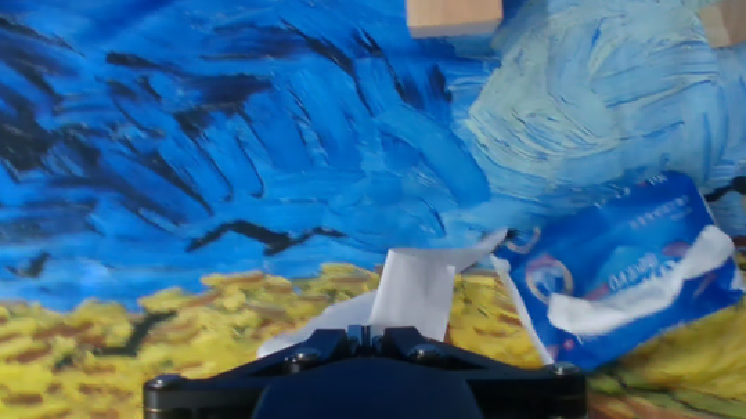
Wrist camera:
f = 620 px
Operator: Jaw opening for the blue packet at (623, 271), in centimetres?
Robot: Roughly 9.5 cm
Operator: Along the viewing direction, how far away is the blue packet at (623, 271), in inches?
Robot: Roughly 15.8 in
